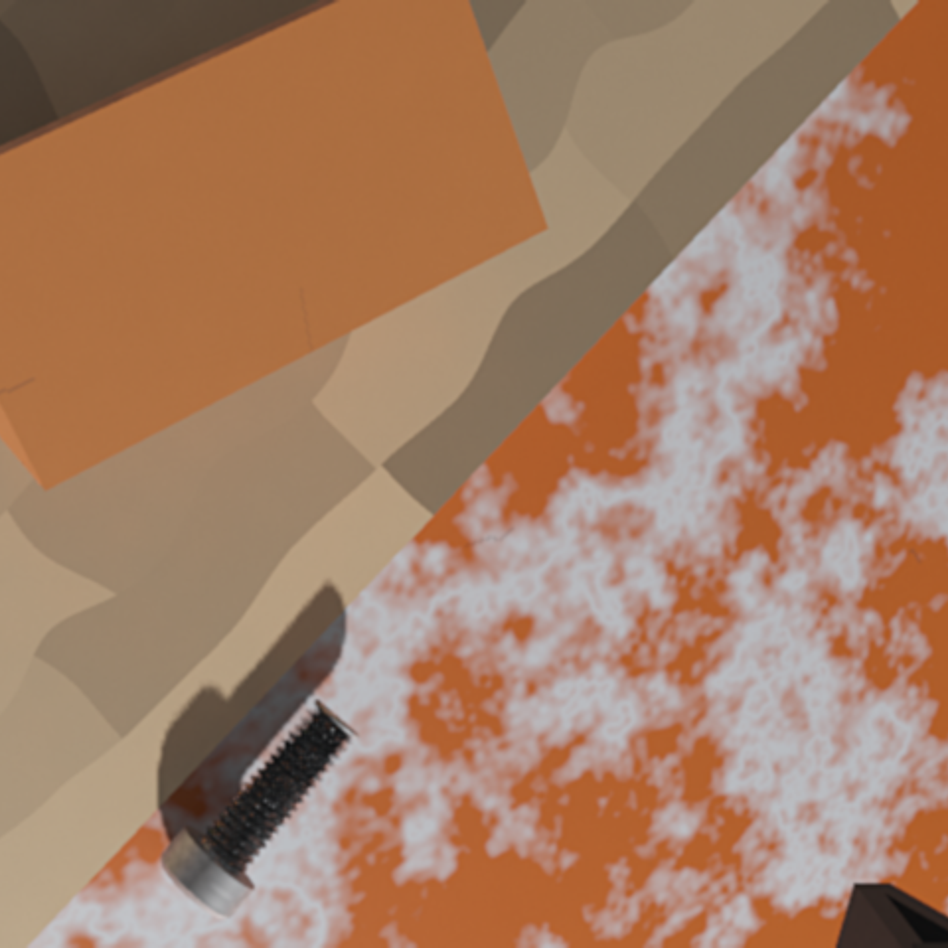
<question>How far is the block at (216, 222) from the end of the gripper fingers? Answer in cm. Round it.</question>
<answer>8 cm</answer>
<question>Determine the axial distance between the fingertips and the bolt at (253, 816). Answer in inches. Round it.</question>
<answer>3 in</answer>
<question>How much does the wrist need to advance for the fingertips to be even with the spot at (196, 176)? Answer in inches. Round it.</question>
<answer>3 in</answer>
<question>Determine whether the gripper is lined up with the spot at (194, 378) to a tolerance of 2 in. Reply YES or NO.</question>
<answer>YES</answer>
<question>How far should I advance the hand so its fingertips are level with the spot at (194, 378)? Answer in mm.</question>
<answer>64 mm</answer>
